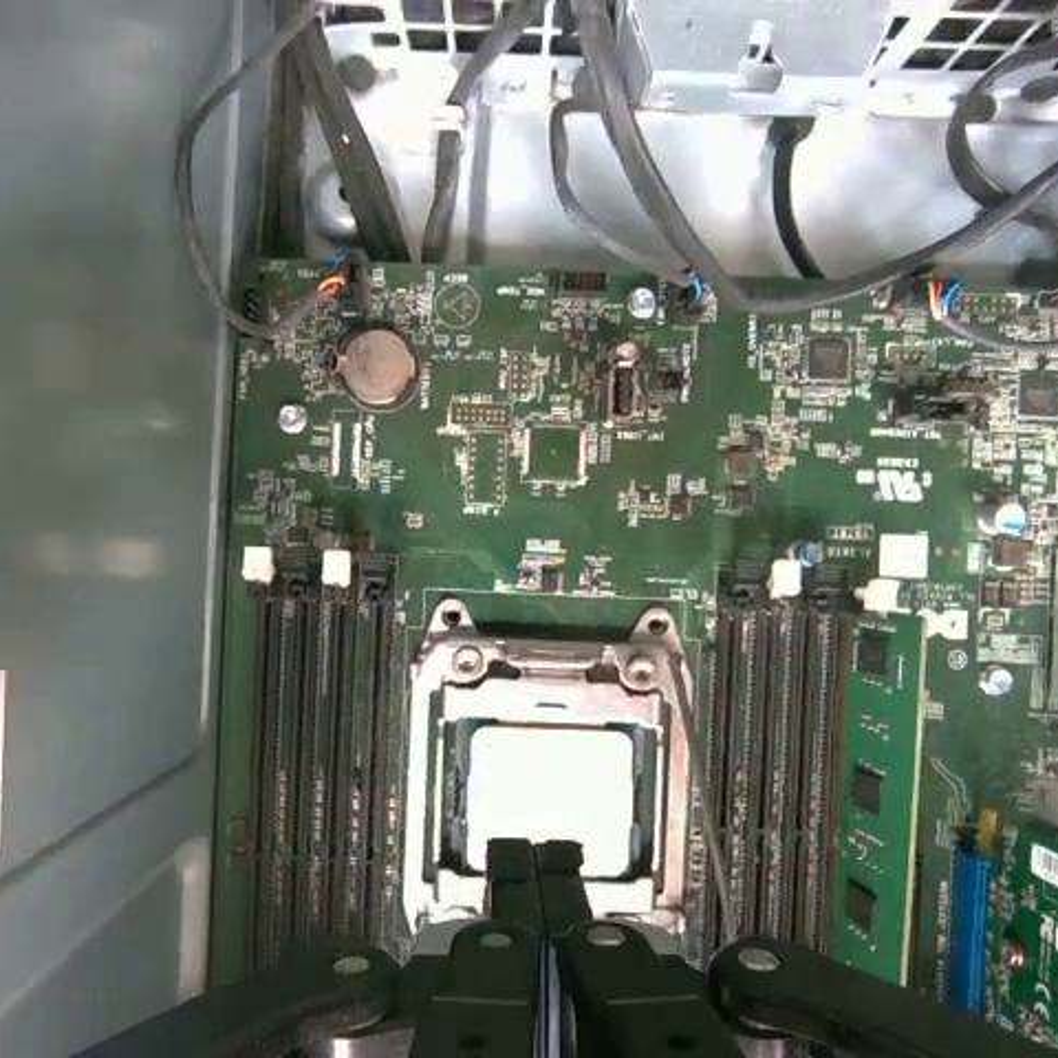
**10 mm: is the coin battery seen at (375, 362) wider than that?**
yes

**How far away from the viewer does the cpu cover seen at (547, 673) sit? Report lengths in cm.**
23.3

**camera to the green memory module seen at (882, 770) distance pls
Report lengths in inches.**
8.4

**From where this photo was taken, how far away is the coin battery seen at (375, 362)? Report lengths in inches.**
9.3

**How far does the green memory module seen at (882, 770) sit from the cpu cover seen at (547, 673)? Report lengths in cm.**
8.6

